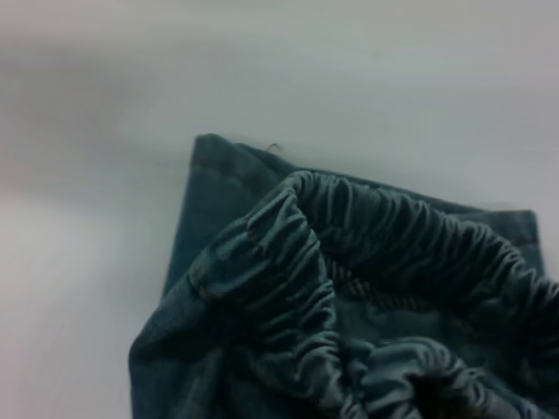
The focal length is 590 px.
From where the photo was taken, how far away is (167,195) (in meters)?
0.28

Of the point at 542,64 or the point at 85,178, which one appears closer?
the point at 85,178

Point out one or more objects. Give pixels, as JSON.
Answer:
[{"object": "gathered waistband", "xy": [319, 277]}]

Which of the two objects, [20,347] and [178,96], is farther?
[178,96]

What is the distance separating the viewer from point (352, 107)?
12.90 inches

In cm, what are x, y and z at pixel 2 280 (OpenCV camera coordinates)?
(-11.9, 3.1, 25.6)

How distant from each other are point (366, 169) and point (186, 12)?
0.14 m

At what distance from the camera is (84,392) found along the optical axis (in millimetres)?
236

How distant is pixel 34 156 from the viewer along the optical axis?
11.31 inches

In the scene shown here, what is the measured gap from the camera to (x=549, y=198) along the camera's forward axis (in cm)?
31.2

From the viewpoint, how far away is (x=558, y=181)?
0.32 metres

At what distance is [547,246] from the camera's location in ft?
0.97

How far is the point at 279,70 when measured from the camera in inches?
13.23

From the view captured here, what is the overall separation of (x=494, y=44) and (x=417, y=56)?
54mm

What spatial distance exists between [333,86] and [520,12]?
0.15 metres

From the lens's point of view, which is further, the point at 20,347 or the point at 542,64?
the point at 542,64

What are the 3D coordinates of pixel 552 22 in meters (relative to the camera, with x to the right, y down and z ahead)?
(0.178, -0.122, 0.392)

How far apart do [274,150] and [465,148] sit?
0.10 m
